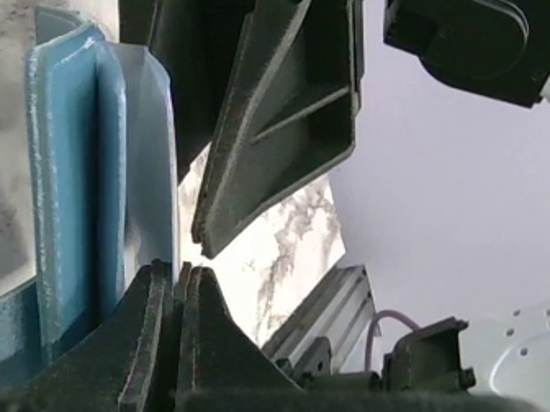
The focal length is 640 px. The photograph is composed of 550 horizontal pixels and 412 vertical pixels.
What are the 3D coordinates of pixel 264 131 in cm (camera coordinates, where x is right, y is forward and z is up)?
(-0.4, 19.7, 2.3)

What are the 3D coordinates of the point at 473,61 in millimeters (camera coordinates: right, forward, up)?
(84, 280, 61)

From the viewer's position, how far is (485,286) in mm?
772

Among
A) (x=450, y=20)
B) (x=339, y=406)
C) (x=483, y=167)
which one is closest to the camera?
(x=339, y=406)

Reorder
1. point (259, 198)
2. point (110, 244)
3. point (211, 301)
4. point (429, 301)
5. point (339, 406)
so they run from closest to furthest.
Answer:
1. point (339, 406)
2. point (211, 301)
3. point (110, 244)
4. point (259, 198)
5. point (429, 301)

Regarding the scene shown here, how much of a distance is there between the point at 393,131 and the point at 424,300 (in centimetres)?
20.6

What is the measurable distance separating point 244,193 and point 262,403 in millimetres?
159

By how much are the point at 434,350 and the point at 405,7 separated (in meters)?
0.281

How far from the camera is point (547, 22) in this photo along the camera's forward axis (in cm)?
28.0

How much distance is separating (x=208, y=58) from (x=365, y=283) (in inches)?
23.80

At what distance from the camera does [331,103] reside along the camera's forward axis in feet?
0.740

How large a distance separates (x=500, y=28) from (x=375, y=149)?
500mm

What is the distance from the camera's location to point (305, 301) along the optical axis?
0.601 metres

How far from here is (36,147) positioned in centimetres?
11.5

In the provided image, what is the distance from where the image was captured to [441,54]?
28.1 cm

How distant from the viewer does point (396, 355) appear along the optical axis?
49.7 cm

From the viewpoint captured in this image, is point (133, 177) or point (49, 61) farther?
point (133, 177)

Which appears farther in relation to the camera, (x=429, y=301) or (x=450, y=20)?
(x=429, y=301)

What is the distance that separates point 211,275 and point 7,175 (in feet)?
0.525

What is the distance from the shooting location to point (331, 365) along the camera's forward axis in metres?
0.626

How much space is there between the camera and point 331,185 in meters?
0.791

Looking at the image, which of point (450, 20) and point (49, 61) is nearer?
point (49, 61)

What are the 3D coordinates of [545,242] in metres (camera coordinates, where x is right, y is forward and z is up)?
(0.299, 0.744, -0.041)
